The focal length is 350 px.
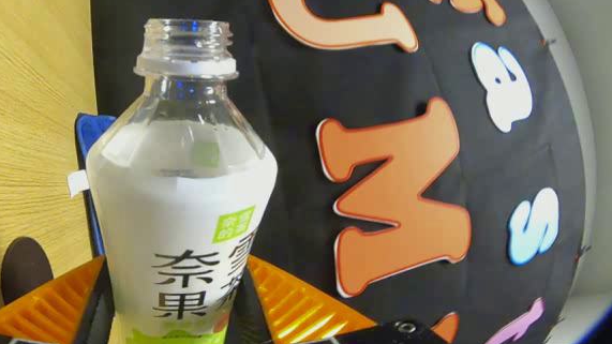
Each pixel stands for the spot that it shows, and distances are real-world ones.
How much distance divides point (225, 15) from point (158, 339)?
0.587 metres

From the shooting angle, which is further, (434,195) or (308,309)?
(434,195)

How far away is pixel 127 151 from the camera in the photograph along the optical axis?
0.266ft

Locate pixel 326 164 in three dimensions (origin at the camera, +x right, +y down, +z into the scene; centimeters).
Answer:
(3.4, -1.3, 58.1)

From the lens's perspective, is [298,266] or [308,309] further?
[298,266]

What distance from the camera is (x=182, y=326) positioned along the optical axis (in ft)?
0.369

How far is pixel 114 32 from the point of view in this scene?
0.494m

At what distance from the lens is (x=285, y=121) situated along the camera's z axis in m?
0.573

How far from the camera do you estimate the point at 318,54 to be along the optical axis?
1.969ft

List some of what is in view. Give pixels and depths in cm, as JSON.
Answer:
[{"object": "bottle", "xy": [184, 196], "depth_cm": 8.2}]

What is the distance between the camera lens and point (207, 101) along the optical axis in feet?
0.296

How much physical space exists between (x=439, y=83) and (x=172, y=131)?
2.310ft

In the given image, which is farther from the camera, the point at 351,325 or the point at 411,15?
the point at 411,15

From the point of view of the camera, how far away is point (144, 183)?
0.079 m

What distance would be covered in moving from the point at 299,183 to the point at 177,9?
1.340 ft

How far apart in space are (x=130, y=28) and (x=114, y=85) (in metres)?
0.124

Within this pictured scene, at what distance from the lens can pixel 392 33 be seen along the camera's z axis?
658 millimetres

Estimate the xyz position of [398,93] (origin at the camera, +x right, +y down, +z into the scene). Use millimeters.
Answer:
(186, -156, 641)
